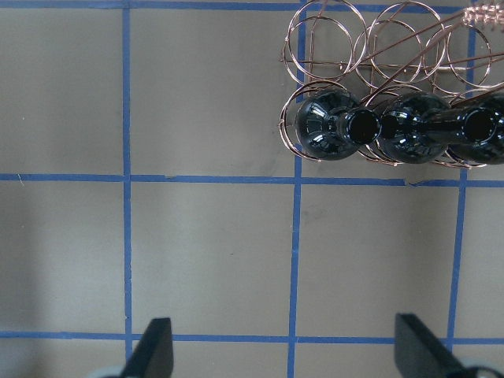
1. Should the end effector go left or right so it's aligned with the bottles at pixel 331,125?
Looks like right.
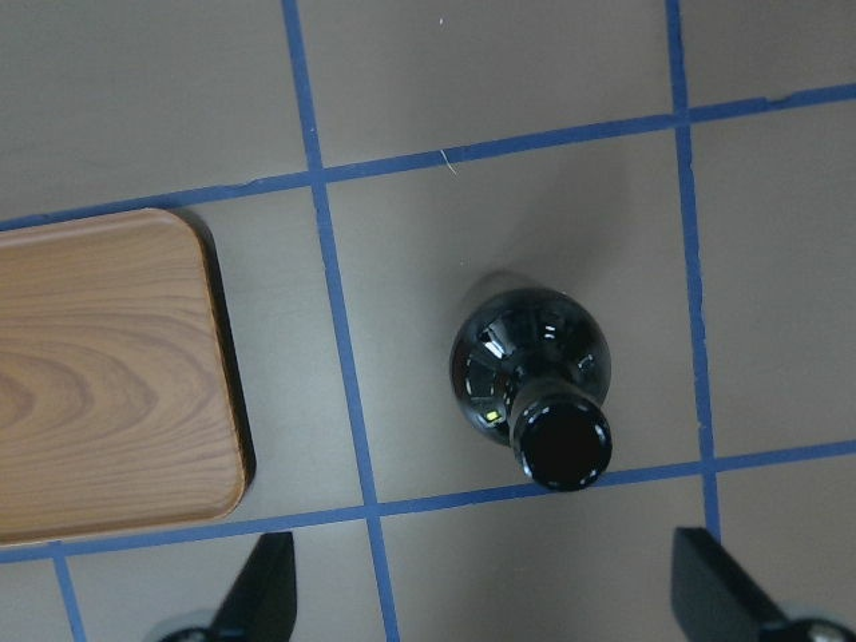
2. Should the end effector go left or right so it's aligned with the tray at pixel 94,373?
Looks like left.
